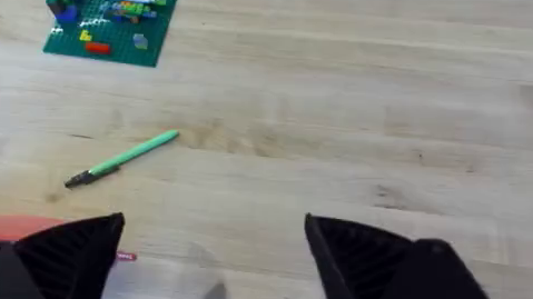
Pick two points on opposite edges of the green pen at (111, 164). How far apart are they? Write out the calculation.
Actual span ~ 14.7 cm
Opposite edges: (66, 187), (178, 132)
Span in pixels = sqrt((178 - 66)**2 + (187 - 132)**2) = 125 px
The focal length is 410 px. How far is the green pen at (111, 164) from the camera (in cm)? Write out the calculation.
Distance from the camera = focal length * actual span / span in pixels = 410 * 14.7 / 125 = 48.2 cm
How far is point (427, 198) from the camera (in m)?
0.451
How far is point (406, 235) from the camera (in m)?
0.437
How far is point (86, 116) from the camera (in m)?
0.518
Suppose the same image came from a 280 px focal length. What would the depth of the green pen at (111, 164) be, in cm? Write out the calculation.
Distance from the camera = focal length * actual span / span in pixels = 280 * 14.7 / 125 = 32.9 cm
